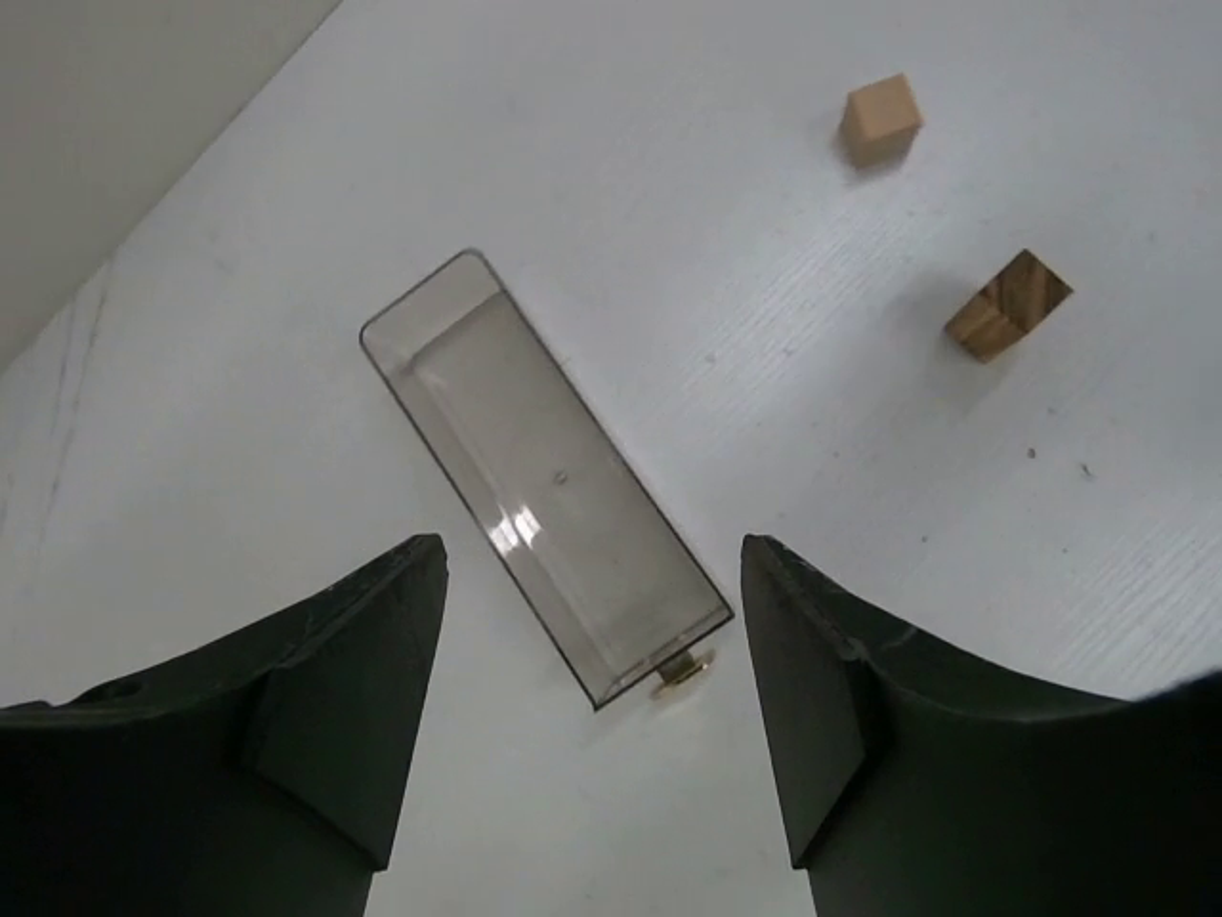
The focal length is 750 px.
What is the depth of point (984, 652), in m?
0.379
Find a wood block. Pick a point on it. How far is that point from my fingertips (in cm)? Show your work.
Where the fingertips would meet: pixel (587, 550), depth ≈ 14.9 cm
Wood block: pixel (1020, 297), depth ≈ 33.5 cm
Forward = object depth − fingertip depth = 33.5 − 14.9 = 18.6 cm
Right of the fingertips ≈ 18.8 cm
Down from the fingertips ≈ -9.4 cm
Total distance = √(forward² + right² + down²) = √(18.6² + 18.8² + (-9.4)²) = 28.1 cm
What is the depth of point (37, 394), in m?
0.473
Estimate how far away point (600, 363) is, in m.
0.423
